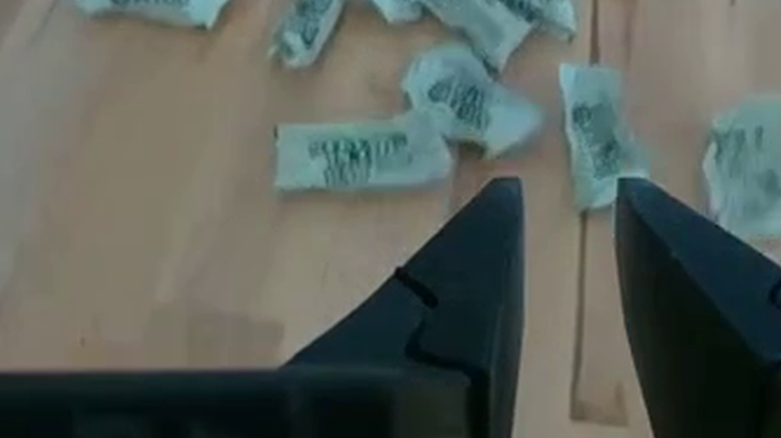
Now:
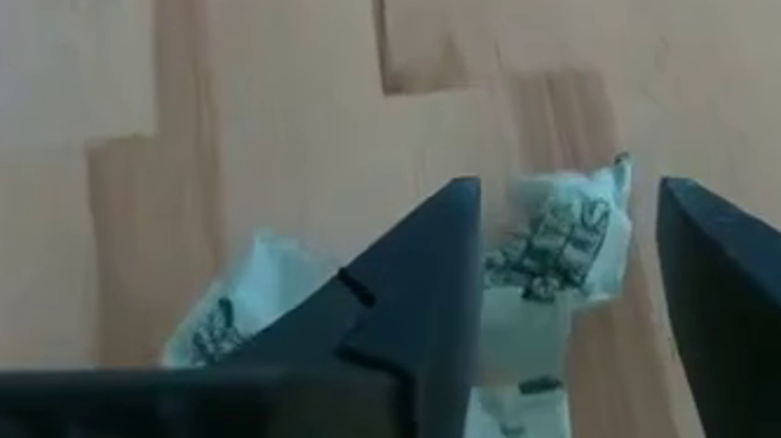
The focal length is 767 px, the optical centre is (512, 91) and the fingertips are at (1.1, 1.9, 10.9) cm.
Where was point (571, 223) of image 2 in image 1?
out of view
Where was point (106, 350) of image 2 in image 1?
out of view
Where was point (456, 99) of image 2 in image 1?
[619, 434]
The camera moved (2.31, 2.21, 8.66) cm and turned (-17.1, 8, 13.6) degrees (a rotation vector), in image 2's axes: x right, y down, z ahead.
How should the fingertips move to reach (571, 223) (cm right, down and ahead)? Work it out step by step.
In image 1: out of view, so can't triangulate
Depth by eye ≈ 13.5 cm
Right of the camera = (x - centre x) * depth / focal length = (571 - 512) * 13.5 / 767 = 1.0 cm
Down from the camera = (y - centre y) * depth / focal length = (223 - 91) * 13.5 / 767 = 2.3 cm
From the fingertips = (right, down, depth) - fingertips = (1.0, 2.3, 13.5) - (1.1, 1.9, 10.9) = (-0.1, 0.4, 2.6) cm
Is that point where the fingertips would close? no
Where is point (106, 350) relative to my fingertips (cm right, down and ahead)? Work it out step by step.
In image 1: out of view, so can't triangulate
Depth by eye ≈ 13.3 cm
Right of the camera = (x - centre x) * depth / focal length = (106 - 512) * 13.3 / 767 = -7.0 cm
Down from the camera = (y - centre y) * depth / focal length = (350 - 91) * 13.3 / 767 = 4.5 cm
From the fingertips = (right, down, depth) - fingertips = (-7.0, 4.5, 13.3) - (1.1, 1.9, 10.9) = (-8.1, 2.6, 2.4) cm
Is that point where the fingertips would close? no
